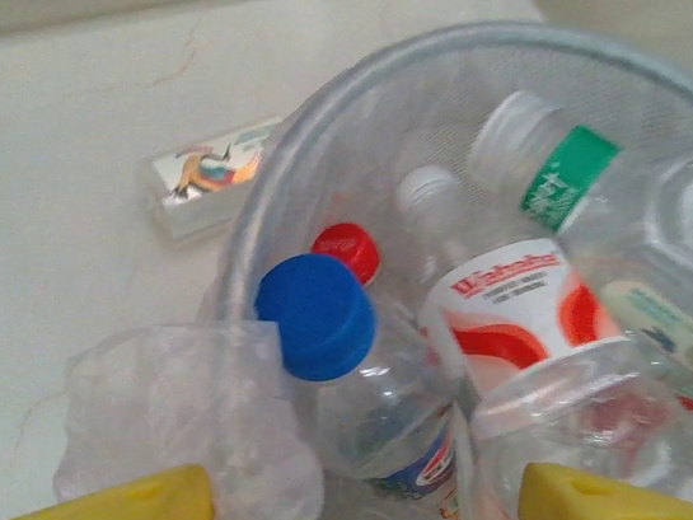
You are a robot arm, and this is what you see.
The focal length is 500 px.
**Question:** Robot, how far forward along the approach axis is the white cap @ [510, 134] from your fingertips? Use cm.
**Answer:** About 13.2 centimetres along the axis.

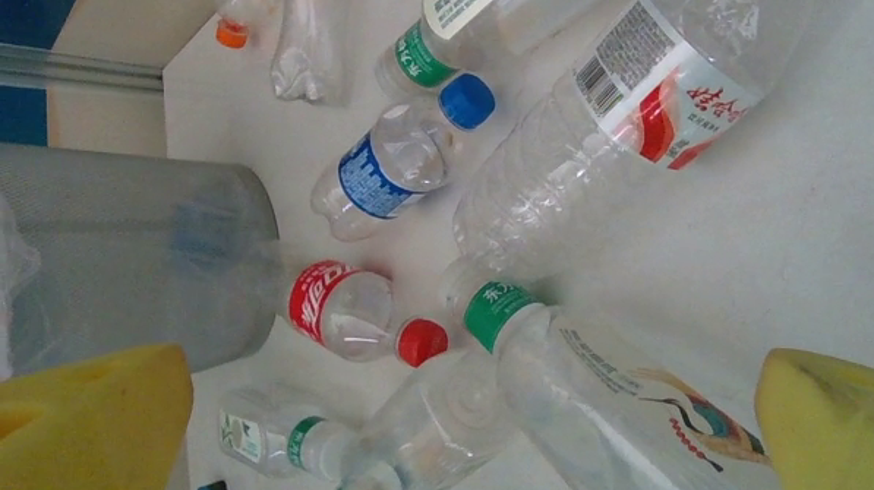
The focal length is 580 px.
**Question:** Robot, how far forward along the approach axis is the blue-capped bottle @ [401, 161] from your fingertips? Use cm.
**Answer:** About 25.0 centimetres along the axis.

